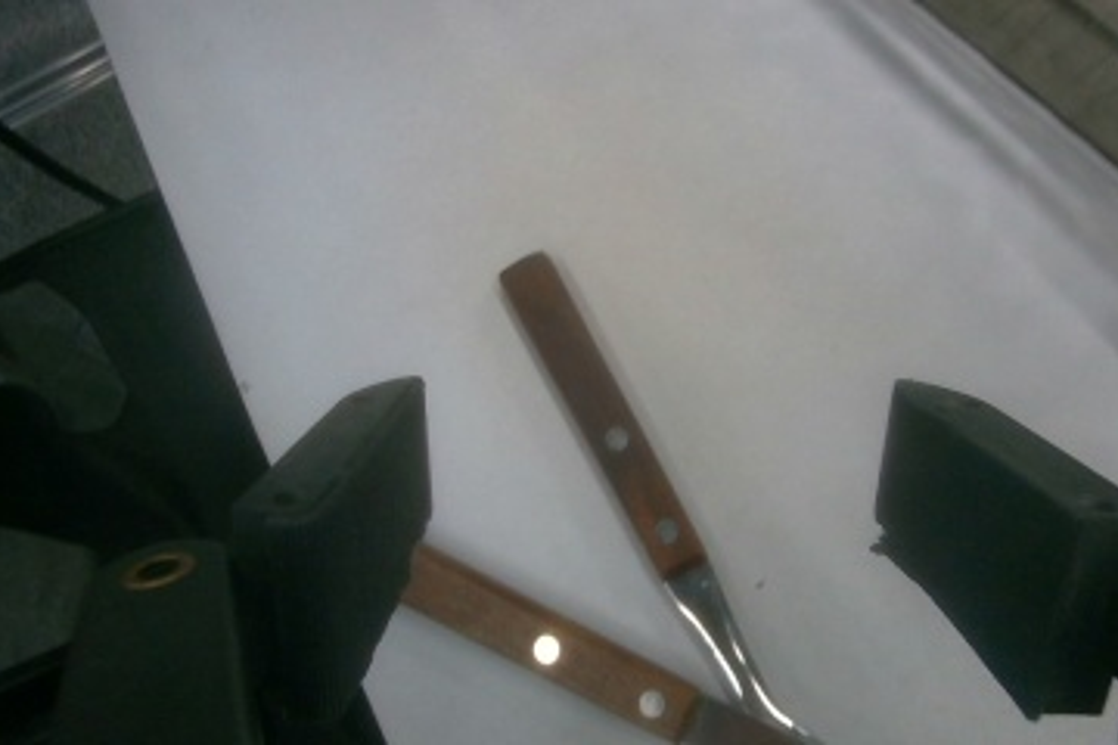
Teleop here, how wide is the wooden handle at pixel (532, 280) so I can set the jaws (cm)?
approx. 1.4 cm
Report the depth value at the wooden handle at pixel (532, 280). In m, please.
approx. 0.196 m
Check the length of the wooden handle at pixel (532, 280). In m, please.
approx. 0.098 m
